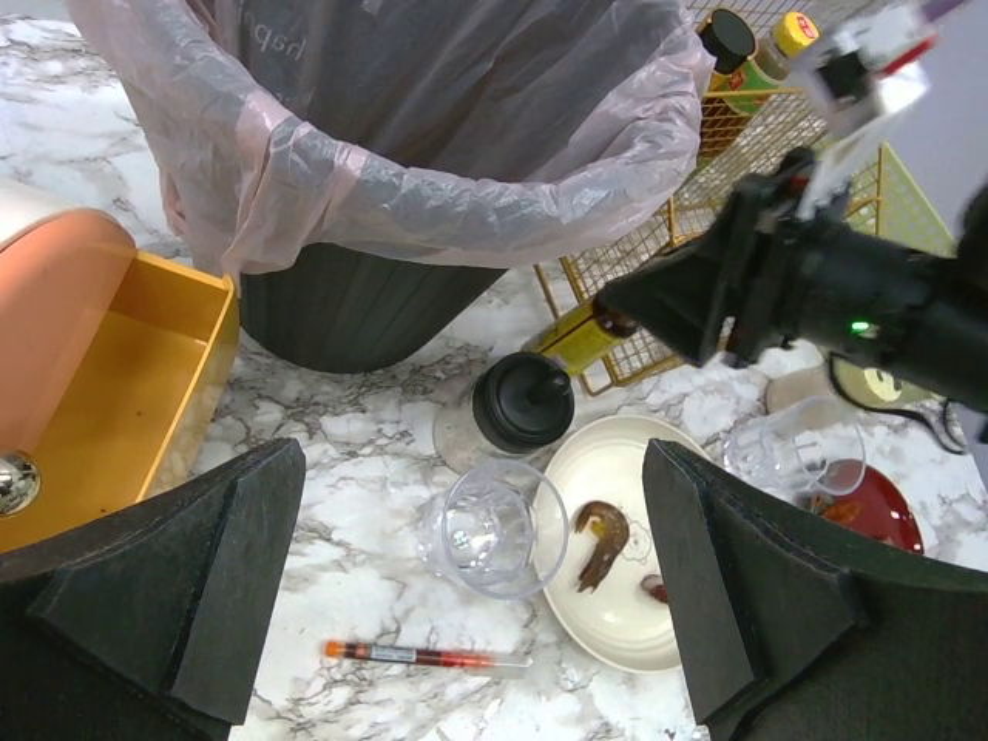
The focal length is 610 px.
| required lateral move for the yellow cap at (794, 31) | right |
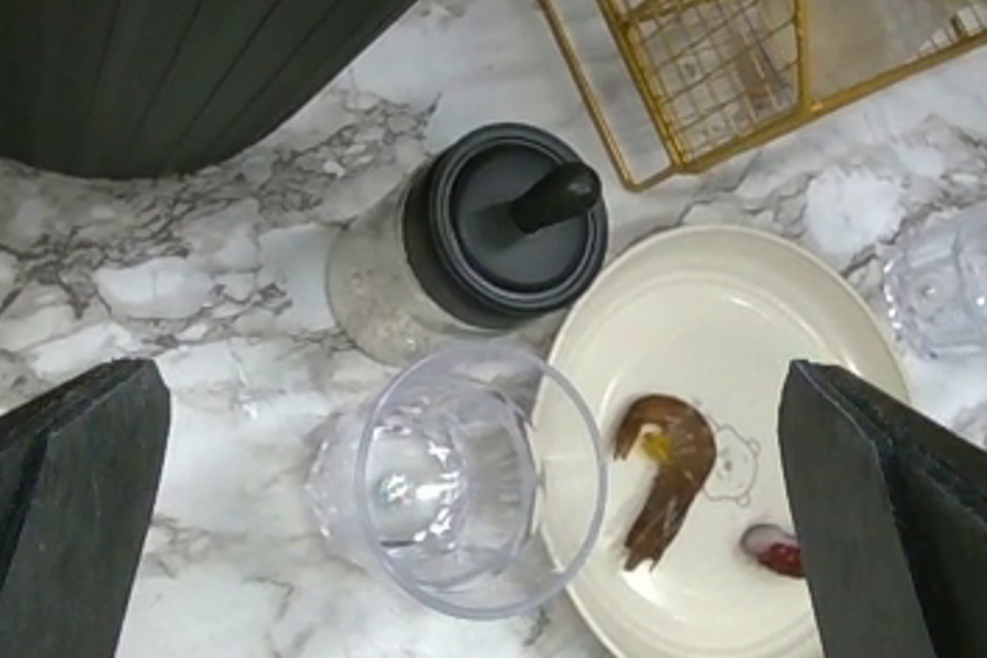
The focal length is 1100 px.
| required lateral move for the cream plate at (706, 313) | right |
